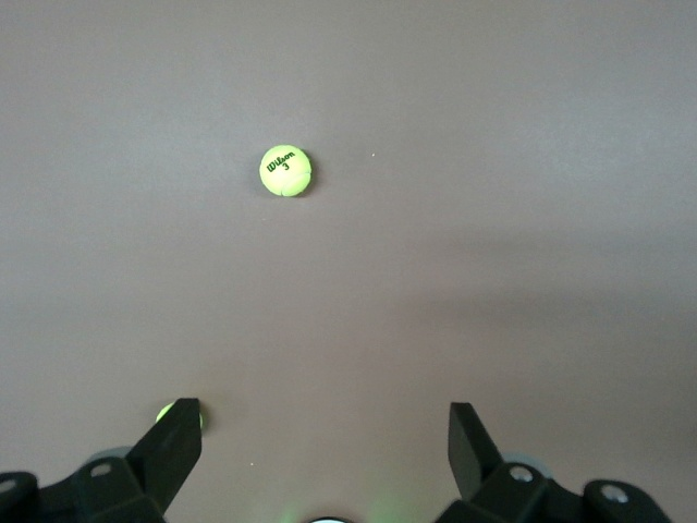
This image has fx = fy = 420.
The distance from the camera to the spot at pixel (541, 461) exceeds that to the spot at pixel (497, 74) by 3.9 inches.
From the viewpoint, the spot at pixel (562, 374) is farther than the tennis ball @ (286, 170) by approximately 3.6 inches.
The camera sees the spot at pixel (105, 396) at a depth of 27.0 inches.
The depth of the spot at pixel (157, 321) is 26.0 inches.
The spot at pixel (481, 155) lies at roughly 23.7 inches from the camera.
